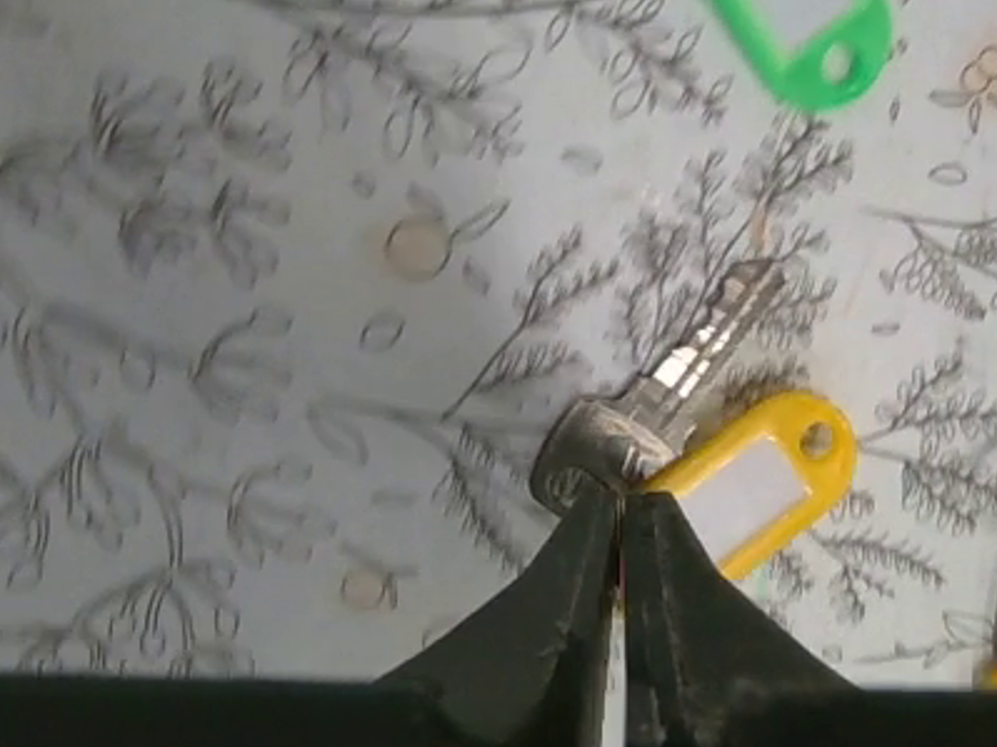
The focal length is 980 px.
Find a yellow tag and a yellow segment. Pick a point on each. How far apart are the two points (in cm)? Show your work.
Yellow tag: pixel (773, 473), depth ≈ 15.7 cm
Yellow segment: pixel (808, 428), depth ≈ 16.1 cm
Offset in the image plane ≈ 1.0 cm
Depth offset = 16.1 - 15.7 = 0.4 cm
Distance = √(offset in the image plane² + depth offset²) = √(1.0² + 0.4²) = 1.1 cm
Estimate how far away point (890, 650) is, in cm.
18.0
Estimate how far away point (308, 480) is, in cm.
14.8
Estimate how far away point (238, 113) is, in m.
0.13
